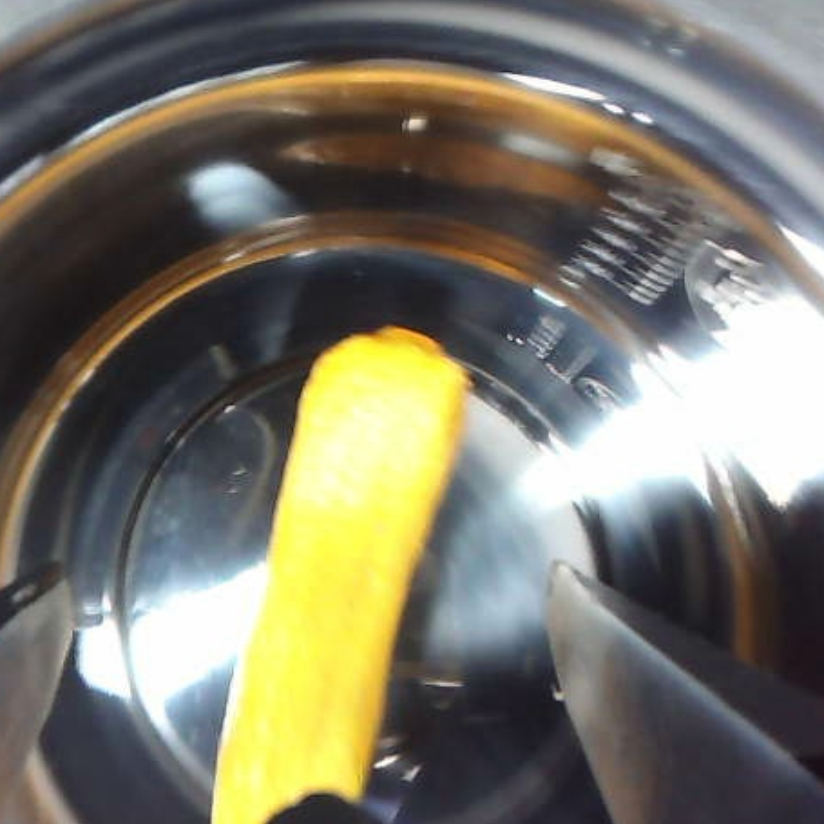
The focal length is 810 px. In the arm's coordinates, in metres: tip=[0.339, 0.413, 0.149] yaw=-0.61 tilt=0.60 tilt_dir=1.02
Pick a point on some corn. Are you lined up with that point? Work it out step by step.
Corn: pixel (352, 556)
Where the gripper would land if lowered vertically: (316, 592)
Error right in the image ~ 0.009 m
Error up in the image ~ 0.009 m
Image right, in the arm's axes = (cos(yaw), sin(yaw)) = (cos(-0.61), sin(-0.61)) = (0.820, -0.573)
Image up, in the arm's axes = (-sin(yaw), cos(yaw)) = (0.573, 0.820)
Move = error right * image right + error up * image up = 0.009 * (0.820, -0.573) + 0.009 * (0.573, 0.820) = (0.013, 0.002) m
Goal = tip + move = (0.339, 0.413) + (0.013, 0.002) = (0.352, 0.415) m
Length of the move = sqrt(0.013**2 + 0.002**2) = 0.013 m
Lined up (within 0.02 m)? 0.013 < 0.02, so yes
